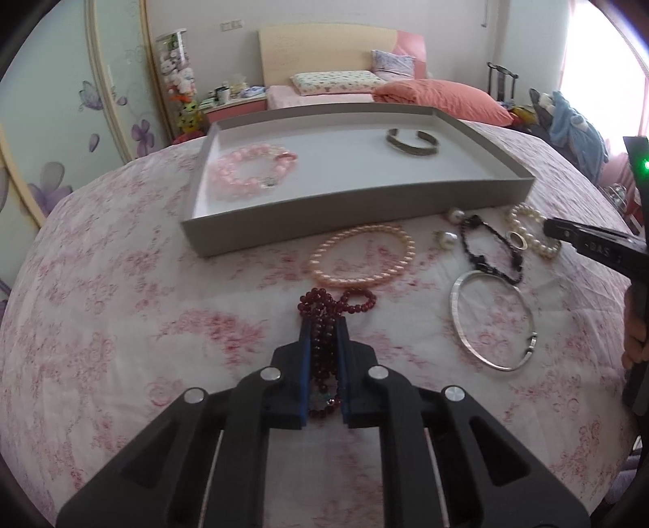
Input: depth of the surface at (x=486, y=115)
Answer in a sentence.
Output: The range from the camera to the surface at (x=486, y=115) is 94.4 centimeters.
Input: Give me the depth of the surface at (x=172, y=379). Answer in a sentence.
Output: Along the camera's viewing axis, the surface at (x=172, y=379) is 10.8 centimeters out.
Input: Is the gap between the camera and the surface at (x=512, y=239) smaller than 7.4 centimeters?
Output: Nope.
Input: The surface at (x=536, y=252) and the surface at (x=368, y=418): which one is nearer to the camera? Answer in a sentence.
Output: Of the surface at (x=536, y=252) and the surface at (x=368, y=418), the shallower in depth is the surface at (x=368, y=418).
